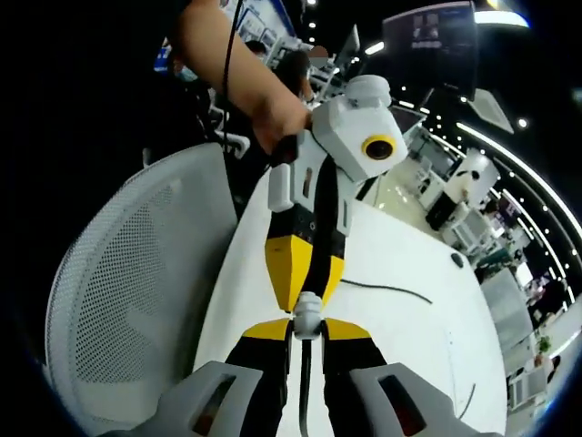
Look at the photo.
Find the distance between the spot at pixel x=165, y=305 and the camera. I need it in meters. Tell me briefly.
Looking through the camera, the spot at pixel x=165, y=305 is about 0.201 m away.
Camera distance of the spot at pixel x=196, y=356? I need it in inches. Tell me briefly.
The range from the camera to the spot at pixel x=196, y=356 is 7.2 in.
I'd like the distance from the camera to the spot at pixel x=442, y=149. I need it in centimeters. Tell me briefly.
The camera is separated from the spot at pixel x=442, y=149 by 419.0 cm.
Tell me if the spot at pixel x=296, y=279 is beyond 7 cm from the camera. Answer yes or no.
Yes.
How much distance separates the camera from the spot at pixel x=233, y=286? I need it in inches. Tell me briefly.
The spot at pixel x=233, y=286 sits 11.1 in from the camera.
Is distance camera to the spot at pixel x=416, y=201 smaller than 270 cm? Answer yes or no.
No.
